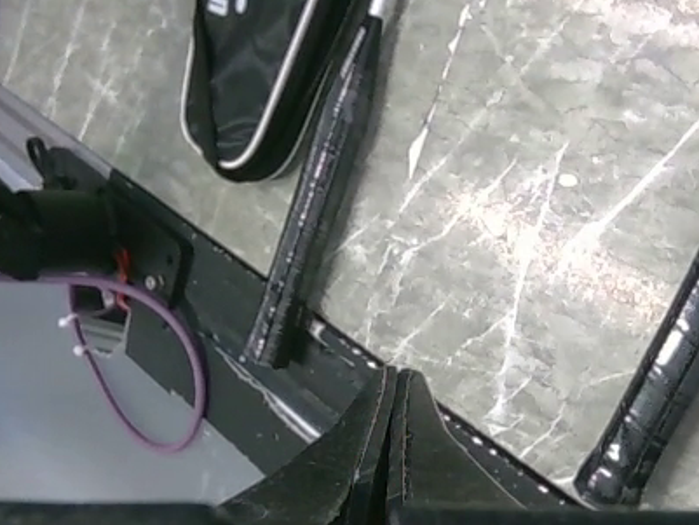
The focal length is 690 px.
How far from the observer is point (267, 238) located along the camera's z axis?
44.5 centimetres

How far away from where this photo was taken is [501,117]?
0.33 metres

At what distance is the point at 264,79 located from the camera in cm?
39.1

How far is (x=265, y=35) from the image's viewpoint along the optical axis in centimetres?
39.2

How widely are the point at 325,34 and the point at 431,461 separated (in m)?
0.32

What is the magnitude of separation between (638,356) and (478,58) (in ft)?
0.53

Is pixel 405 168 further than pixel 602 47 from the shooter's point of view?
Yes

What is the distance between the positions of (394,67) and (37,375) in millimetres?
485

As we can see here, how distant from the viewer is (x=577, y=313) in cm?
30.4

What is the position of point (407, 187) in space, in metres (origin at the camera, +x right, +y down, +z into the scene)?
(0.031, -0.040, 0.367)

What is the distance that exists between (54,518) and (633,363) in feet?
0.95

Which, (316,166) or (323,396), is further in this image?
(323,396)

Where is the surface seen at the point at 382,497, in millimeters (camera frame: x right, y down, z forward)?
(4, 28, 82)

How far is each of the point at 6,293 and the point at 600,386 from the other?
604 mm

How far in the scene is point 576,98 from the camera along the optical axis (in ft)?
0.98

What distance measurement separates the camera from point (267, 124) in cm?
38.9

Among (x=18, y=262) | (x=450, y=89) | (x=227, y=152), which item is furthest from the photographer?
(x=18, y=262)

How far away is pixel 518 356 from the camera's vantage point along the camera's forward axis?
326 millimetres

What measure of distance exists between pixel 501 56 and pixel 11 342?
581 mm

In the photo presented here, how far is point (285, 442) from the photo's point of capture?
43.7 centimetres

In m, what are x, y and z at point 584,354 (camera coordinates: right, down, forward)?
(0.107, 0.042, 0.303)

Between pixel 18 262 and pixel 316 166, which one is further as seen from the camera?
pixel 18 262

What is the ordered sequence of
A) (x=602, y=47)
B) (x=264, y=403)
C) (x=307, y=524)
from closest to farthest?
1. (x=307, y=524)
2. (x=602, y=47)
3. (x=264, y=403)
